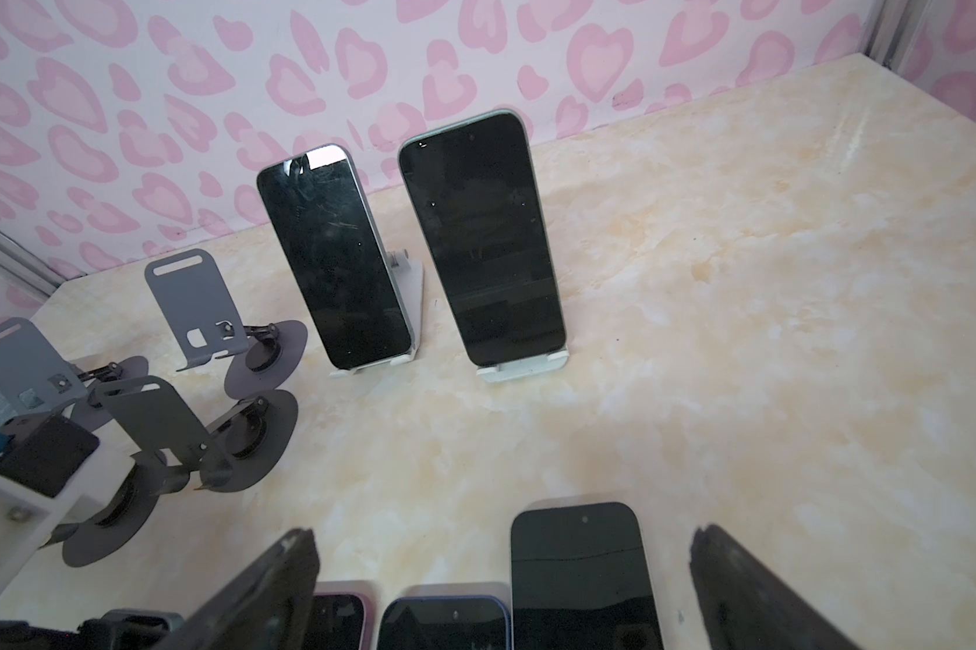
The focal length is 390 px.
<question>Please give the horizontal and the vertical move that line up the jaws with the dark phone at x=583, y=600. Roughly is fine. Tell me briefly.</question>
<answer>Go 4 cm to the right and 11 cm down.</answer>
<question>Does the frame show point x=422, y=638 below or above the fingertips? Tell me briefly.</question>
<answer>In the frame, point x=422, y=638 is below the fingertips.</answer>
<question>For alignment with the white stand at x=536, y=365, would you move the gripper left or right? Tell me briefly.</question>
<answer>The white stand at x=536, y=365? right.</answer>
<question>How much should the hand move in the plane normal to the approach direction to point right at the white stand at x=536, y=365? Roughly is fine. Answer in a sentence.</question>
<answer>The gripper should go 2 cm to the right and 6 cm down.</answer>
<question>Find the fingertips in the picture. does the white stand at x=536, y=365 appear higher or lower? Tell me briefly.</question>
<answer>In the picture, the white stand at x=536, y=365 appears higher than the fingertips.</answer>
